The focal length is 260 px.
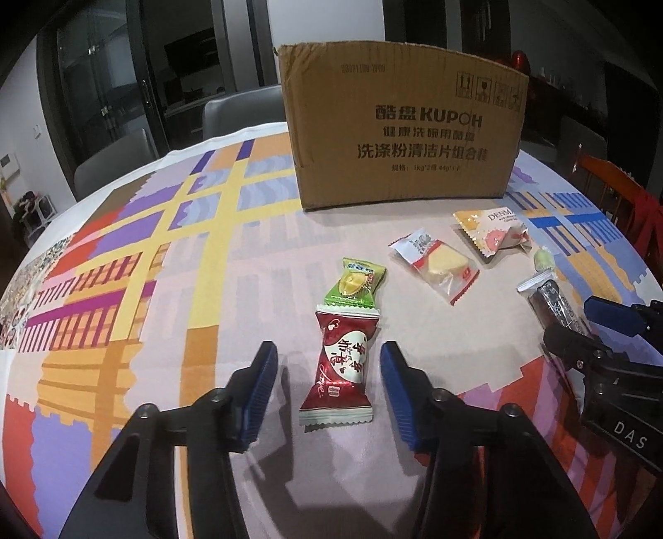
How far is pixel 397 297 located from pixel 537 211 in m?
0.238

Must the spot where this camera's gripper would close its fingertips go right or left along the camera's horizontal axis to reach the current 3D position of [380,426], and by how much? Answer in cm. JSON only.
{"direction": "right", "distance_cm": 2.6}

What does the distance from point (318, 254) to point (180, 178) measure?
1.123 feet

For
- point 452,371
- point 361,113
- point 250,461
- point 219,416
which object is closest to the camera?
point 219,416

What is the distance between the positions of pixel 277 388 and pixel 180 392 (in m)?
0.063

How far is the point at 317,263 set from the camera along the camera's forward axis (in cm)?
18.8

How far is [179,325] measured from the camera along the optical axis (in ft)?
0.521

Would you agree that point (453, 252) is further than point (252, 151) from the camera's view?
No

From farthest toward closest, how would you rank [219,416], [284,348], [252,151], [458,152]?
[252,151] > [458,152] > [284,348] > [219,416]

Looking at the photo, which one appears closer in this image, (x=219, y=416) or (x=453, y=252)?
(x=219, y=416)

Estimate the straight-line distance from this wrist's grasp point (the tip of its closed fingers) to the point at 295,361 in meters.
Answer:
0.022

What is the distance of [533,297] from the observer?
0.140 meters

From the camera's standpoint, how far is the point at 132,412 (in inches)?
4.44

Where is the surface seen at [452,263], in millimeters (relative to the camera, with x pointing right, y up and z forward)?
(87, 13, 164)

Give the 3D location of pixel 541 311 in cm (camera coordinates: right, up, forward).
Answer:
(14.9, -2.1, 13.1)

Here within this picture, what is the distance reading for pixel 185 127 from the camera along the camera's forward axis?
249.8 cm

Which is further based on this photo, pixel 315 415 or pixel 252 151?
pixel 252 151

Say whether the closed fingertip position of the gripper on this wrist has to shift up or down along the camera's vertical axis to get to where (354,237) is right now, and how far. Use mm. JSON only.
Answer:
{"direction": "up", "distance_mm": 71}

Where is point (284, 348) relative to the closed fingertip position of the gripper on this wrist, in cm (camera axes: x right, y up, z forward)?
(-2.5, -0.4, 1.3)

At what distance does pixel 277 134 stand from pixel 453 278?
0.478 meters

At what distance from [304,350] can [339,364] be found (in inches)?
1.32

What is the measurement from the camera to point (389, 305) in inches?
6.19

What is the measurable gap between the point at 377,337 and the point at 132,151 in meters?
0.920

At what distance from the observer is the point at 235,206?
26.1 centimetres

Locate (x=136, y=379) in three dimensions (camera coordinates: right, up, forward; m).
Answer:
(-0.132, -0.067, 0.129)

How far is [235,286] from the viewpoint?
0.179 metres

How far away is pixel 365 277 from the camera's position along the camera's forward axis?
0.510ft
